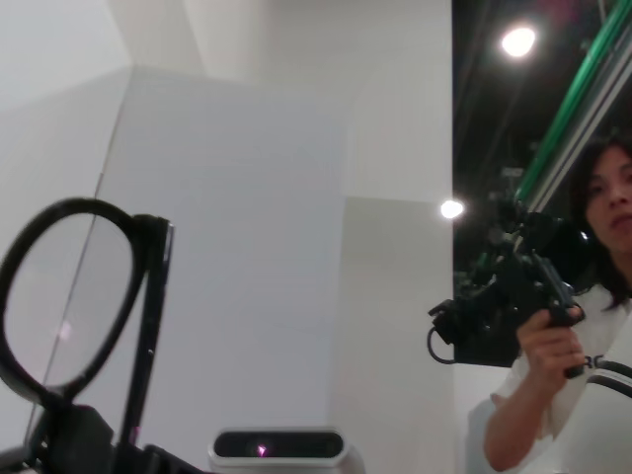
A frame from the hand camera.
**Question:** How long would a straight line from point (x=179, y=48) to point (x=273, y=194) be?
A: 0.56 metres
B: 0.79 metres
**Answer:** A

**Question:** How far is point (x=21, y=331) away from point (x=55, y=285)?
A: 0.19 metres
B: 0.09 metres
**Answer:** B

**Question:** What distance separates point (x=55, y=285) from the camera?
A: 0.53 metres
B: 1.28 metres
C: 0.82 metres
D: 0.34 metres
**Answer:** C

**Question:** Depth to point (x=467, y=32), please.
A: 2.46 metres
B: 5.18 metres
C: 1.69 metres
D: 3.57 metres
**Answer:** D

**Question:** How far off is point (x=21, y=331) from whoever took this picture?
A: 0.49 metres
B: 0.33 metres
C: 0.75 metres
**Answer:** C

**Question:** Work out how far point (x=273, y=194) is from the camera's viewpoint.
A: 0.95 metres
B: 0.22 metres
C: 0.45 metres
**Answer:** A

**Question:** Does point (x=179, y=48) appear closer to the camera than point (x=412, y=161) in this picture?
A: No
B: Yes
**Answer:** B

